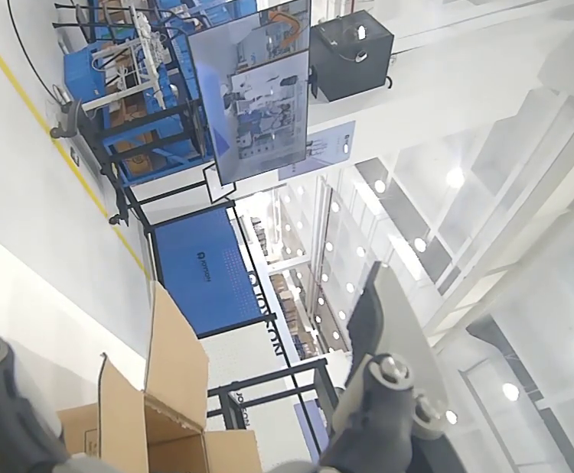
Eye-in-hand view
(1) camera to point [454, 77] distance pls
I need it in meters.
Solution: 3.923
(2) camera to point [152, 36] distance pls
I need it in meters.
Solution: 3.136
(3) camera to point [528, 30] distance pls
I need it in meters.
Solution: 4.107
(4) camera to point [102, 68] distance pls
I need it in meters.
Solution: 3.014
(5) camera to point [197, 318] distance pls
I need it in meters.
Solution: 3.550
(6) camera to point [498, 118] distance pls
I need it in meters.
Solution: 4.507
